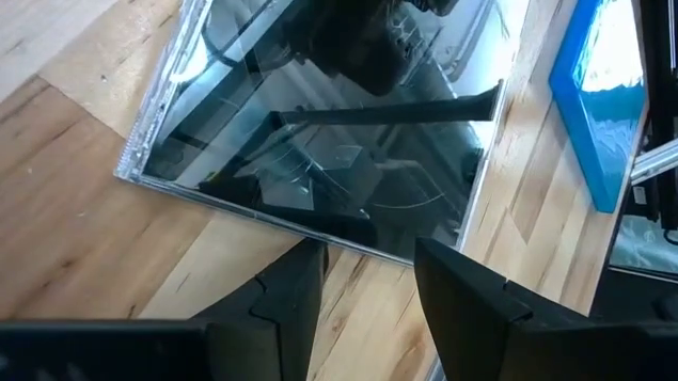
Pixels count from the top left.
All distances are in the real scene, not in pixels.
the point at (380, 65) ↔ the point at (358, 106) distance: 2 centimeters
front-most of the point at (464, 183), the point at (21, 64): the point at (21, 64)
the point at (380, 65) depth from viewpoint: 13 centimeters
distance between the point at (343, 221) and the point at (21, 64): 9 centimeters
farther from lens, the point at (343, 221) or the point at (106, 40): the point at (343, 221)
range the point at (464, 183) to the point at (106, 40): 15 centimeters
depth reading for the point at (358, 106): 12 centimeters
